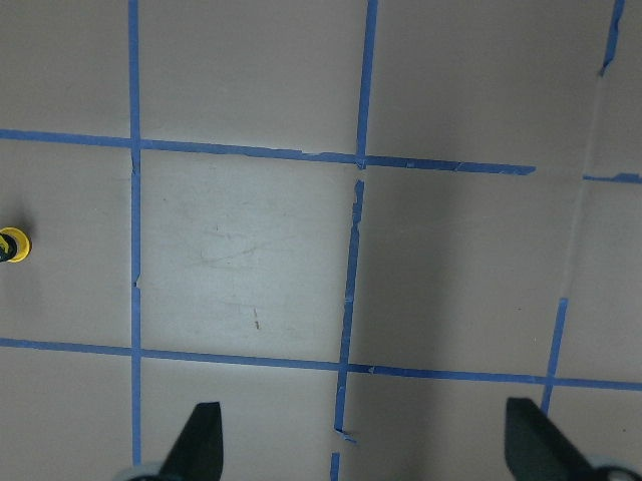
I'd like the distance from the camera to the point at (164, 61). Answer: 47.7 centimetres
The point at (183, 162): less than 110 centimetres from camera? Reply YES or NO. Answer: YES
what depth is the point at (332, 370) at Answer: 54.3 centimetres
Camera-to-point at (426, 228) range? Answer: 50.8 centimetres
